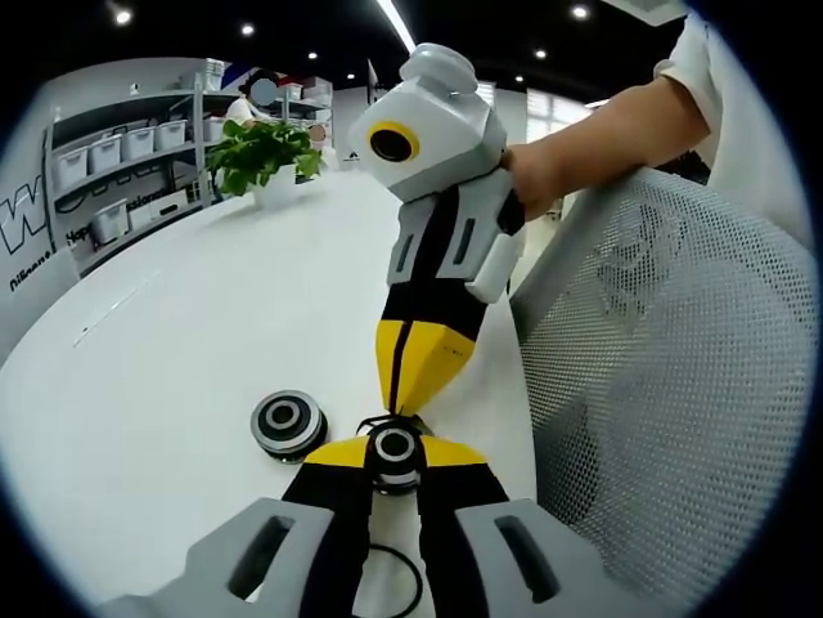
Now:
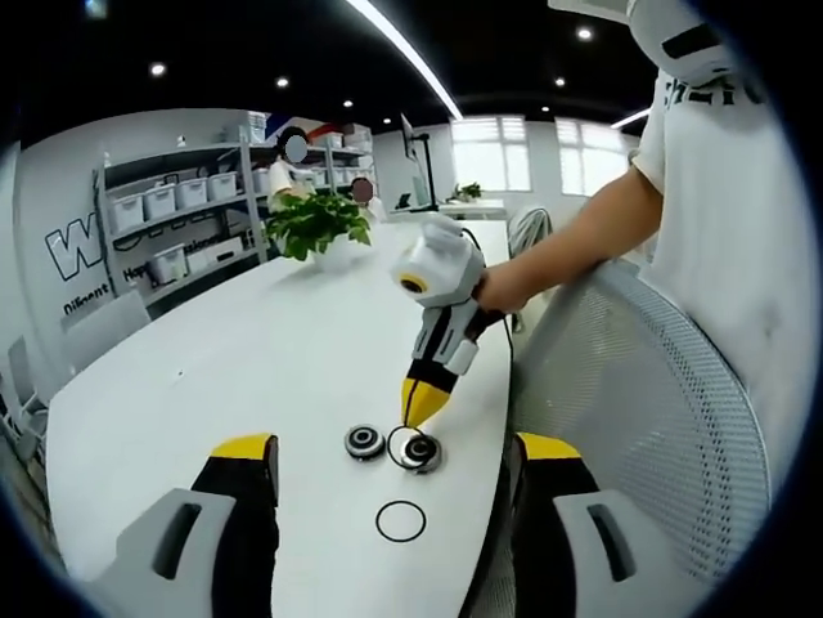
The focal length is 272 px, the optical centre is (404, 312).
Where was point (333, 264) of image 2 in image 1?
[276, 201]
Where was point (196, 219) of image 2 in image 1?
[141, 173]
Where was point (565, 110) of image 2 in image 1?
[539, 82]
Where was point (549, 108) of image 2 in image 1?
[523, 79]
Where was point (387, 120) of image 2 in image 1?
[351, 75]
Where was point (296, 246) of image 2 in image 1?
[235, 180]
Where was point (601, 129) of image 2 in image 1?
[574, 106]
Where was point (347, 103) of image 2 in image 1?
[312, 55]
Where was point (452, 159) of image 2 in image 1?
hidden
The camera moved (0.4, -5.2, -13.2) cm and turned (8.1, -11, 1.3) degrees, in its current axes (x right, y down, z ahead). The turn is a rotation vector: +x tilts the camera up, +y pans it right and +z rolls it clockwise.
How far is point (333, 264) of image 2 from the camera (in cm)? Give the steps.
In image 1: (276, 201)
Lens distortion: too large to triangulate
Depth by eye: about 93.4 cm
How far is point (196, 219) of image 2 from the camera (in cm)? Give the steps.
In image 1: (141, 173)
Lens distortion: too large to triangulate
Depth by eye: about 206.0 cm
